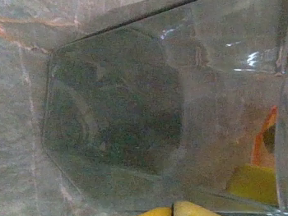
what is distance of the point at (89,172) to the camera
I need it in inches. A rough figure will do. approx. 6 in
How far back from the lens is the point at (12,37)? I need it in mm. approx. 122 mm
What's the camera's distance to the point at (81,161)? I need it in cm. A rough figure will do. approx. 14 cm
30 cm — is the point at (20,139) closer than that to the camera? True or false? true
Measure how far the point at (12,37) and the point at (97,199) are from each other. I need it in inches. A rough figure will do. approx. 3 in
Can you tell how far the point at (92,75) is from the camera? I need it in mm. approx. 149 mm
